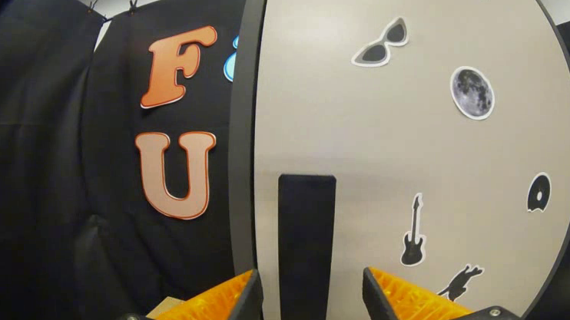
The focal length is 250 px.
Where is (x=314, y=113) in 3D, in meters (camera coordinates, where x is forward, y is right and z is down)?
(0.161, 0.019, -0.035)

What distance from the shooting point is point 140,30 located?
2.438ft

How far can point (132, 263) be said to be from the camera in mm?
679

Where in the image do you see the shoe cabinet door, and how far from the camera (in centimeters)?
[429,134], 15.4 centimeters

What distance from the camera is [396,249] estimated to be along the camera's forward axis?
0.508 ft

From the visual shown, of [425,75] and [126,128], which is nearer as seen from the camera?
[425,75]

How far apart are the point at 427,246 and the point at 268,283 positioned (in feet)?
0.404

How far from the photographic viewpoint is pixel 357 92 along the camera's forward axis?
15.7 cm

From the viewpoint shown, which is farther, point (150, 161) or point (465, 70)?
point (150, 161)

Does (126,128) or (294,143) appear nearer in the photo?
(294,143)

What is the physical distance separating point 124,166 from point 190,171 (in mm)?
259

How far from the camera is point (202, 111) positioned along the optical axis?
2.284 feet

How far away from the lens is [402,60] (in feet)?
0.504

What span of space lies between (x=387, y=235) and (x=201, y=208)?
0.623 metres

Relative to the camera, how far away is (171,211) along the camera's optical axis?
695mm

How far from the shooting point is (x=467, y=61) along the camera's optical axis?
148 millimetres

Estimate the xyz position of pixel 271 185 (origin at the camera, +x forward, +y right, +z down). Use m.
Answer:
(0.168, -0.009, 0.019)

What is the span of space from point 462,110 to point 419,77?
4.4 centimetres

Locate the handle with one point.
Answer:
(306, 258)
